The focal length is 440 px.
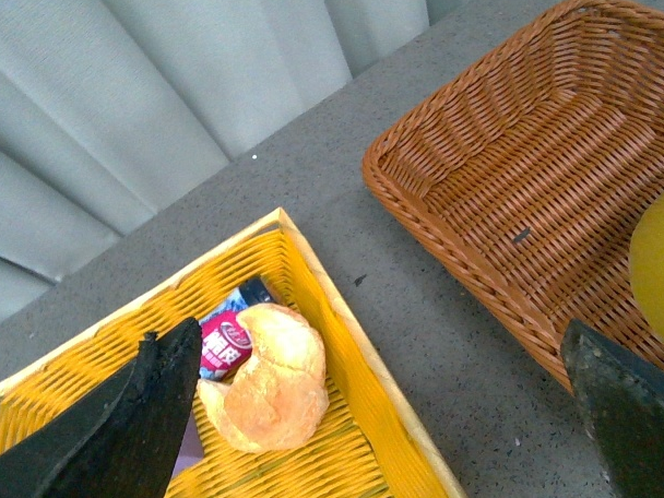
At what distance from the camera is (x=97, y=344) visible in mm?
334

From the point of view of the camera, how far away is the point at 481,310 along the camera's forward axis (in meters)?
0.308

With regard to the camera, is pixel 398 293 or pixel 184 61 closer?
pixel 398 293

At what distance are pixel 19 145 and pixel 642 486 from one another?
44.0cm

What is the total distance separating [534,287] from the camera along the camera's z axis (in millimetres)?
294

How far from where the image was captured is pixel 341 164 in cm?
41.9

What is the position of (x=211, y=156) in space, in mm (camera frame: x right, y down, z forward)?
(-125, -95, 453)

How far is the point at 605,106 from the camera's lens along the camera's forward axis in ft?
1.129

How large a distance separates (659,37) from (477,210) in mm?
170

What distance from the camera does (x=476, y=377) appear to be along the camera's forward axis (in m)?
0.287

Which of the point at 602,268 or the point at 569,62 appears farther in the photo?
the point at 569,62

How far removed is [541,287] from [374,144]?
15.7 centimetres

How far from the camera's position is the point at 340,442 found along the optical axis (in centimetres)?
28.6

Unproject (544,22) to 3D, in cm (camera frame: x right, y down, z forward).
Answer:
(16.4, -17.5, 33.4)

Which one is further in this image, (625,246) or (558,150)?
(558,150)

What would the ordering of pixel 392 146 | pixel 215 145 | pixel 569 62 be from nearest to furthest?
pixel 392 146 → pixel 569 62 → pixel 215 145

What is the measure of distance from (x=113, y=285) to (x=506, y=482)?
0.379 m

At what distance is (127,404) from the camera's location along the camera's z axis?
7.0 centimetres

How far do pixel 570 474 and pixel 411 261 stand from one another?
0.172 meters

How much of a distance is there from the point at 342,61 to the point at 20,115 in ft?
0.985

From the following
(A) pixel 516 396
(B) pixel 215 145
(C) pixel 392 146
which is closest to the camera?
(A) pixel 516 396

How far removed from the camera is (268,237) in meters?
0.333

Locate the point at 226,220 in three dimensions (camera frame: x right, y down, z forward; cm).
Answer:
(-10.3, -2.8, 42.8)
